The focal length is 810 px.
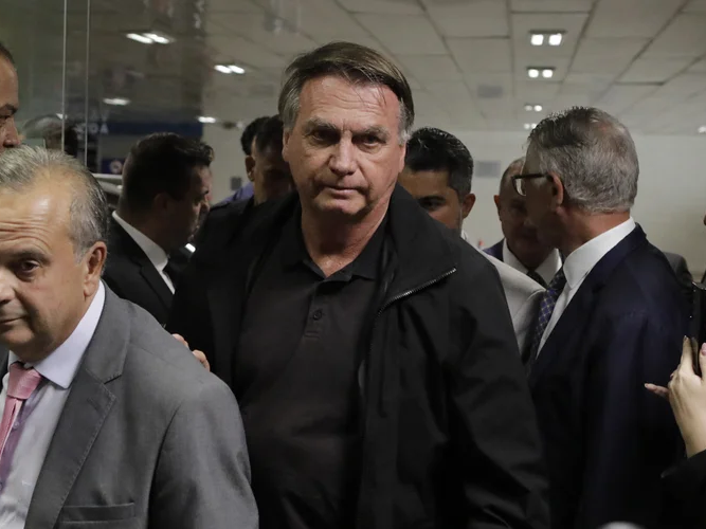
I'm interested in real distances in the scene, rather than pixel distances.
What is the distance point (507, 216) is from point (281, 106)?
193 centimetres

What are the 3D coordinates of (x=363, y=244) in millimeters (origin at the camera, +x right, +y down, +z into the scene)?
(21, -39, 1603)

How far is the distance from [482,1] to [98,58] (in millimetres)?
4313

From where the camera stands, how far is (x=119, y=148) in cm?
860

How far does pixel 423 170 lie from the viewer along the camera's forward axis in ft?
8.25

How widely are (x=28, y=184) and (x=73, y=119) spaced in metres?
2.66

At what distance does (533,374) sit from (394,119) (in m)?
0.70

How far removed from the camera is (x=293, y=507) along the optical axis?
150 cm

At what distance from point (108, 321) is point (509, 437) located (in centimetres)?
73

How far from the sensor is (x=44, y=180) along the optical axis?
1.33 meters

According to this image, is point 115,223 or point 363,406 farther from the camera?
point 115,223

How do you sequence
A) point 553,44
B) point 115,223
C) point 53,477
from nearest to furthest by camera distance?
point 53,477
point 115,223
point 553,44

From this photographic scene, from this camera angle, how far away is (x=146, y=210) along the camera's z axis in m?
3.14

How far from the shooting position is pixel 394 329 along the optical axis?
1.48m

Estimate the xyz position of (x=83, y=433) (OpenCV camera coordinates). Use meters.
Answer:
(-0.43, 0.27, 1.28)

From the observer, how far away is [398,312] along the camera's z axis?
1486 millimetres

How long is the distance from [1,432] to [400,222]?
0.81 metres

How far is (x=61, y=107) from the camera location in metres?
3.55

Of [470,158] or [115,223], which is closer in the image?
[470,158]

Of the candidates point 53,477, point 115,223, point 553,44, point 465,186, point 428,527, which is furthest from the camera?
point 553,44

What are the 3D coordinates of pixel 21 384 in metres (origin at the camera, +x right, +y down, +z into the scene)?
(-0.56, 0.20, 1.36)

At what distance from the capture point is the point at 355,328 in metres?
1.53

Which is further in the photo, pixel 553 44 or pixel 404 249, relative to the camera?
pixel 553 44
